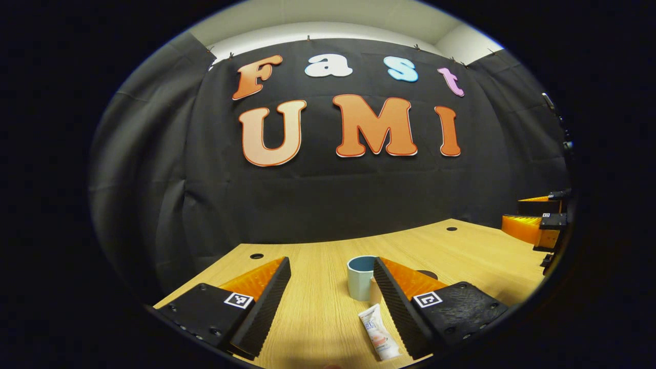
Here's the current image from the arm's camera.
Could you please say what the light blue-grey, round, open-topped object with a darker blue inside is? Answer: It is a mug or cup.
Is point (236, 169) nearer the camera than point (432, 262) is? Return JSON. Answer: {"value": false}
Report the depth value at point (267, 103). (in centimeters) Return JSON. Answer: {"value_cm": 66.8}
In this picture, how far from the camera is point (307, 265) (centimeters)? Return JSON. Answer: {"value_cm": 48.0}
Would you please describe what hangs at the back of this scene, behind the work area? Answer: A black cloth backdrop with large colourful letters on it hangs at the back.
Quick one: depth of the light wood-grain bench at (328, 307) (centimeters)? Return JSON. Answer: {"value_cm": 25.5}
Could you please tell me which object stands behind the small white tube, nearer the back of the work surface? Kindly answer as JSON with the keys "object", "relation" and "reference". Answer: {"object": "mug", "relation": "behind", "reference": "white tube"}
